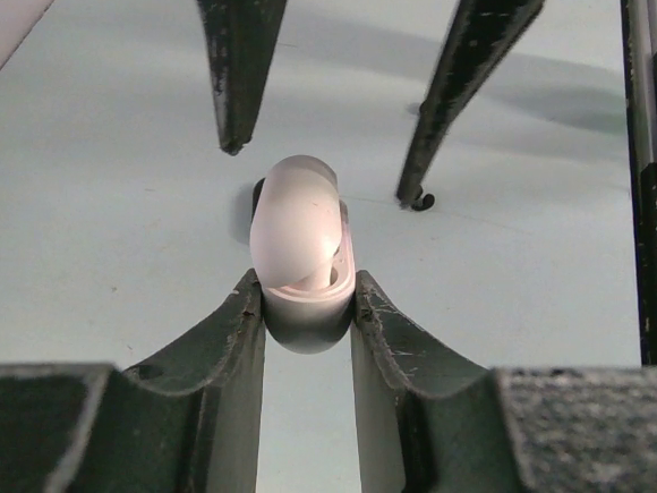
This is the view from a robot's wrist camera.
the white earbud at (299, 243) grip opening = 2.6 cm
length (the white earbud at (299, 243)) = 5.6 cm
viewer distance to the white earbud at (299, 243) = 12.0 cm
